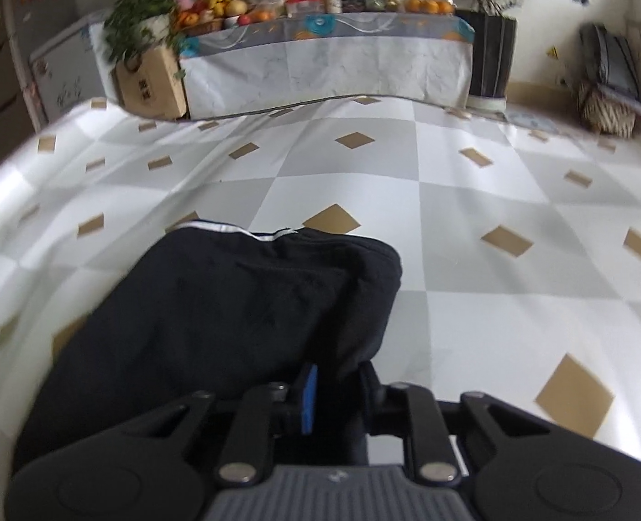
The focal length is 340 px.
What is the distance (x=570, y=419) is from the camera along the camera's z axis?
4.98 inches

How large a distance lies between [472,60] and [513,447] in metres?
1.485

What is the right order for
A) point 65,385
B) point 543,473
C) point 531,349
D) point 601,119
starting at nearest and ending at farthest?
1. point 543,473
2. point 65,385
3. point 531,349
4. point 601,119

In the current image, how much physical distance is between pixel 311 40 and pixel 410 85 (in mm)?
440

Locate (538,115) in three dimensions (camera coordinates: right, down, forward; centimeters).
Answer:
(101.2, -72.2, 127.3)

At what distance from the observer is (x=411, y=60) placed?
1.161m

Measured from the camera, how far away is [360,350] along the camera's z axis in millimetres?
141

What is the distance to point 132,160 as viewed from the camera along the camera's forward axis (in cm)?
55.4

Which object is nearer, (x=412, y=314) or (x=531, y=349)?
(x=531, y=349)

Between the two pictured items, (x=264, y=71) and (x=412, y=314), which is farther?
(x=264, y=71)

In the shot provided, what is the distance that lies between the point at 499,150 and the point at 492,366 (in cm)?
42.0

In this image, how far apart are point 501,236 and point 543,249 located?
44 millimetres

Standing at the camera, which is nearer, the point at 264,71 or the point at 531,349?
the point at 531,349

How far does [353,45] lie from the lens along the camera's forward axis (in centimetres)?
115.7

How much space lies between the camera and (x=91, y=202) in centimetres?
43.5

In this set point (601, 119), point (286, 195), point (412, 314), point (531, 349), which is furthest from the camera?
point (601, 119)

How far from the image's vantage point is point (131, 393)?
0.133 m

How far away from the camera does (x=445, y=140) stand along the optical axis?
45.7 cm

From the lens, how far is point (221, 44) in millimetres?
1206

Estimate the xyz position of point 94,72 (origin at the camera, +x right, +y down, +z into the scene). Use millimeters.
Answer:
(-1050, -898, 1142)

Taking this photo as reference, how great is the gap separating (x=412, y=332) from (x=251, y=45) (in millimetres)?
1432

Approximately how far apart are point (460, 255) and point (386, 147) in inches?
8.51

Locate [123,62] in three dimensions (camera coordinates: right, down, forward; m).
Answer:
(-0.886, -0.911, 1.151)
